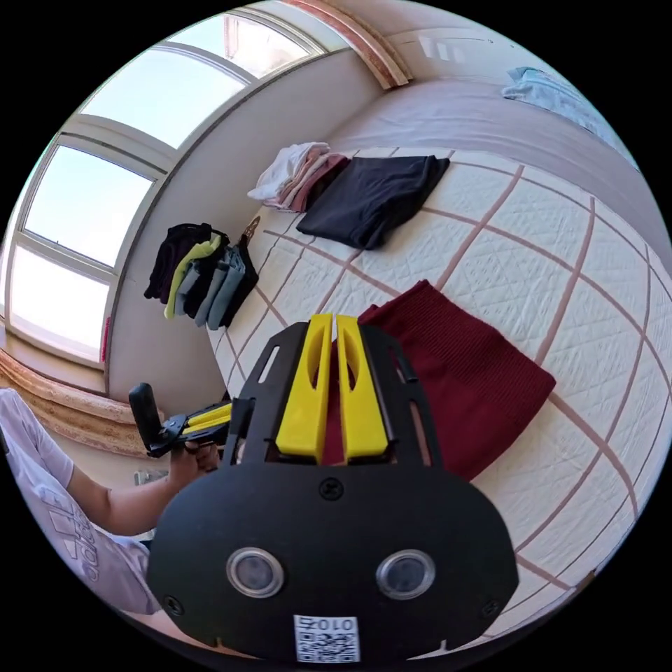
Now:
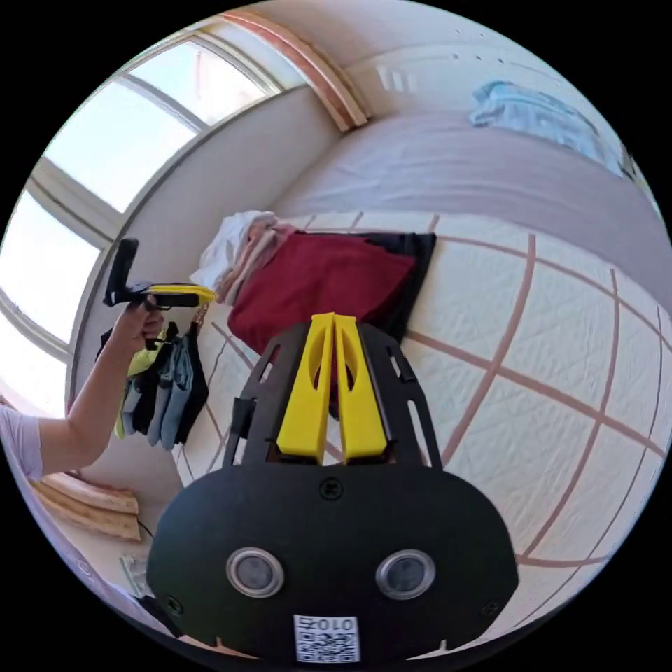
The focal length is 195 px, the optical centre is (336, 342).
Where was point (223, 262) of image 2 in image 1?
[284, 175]
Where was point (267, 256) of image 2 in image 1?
[321, 173]
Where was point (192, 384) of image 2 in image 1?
[245, 270]
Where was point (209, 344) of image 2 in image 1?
[261, 245]
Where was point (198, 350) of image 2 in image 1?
[248, 253]
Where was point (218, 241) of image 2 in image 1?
[277, 164]
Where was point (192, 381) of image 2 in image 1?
[245, 269]
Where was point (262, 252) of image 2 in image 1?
[317, 170]
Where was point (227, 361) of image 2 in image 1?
[280, 250]
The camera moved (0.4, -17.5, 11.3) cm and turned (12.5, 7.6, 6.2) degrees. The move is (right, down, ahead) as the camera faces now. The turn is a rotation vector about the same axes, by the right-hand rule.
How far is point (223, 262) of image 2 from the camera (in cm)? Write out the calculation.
Match in image 1: (284, 175)
Lens distortion: too large to triangulate
Depth by eye ≈ 38.9 cm
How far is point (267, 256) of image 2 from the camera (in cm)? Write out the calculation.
Match in image 1: (321, 173)
Lens distortion: too large to triangulate
Depth by eye ≈ 39.7 cm
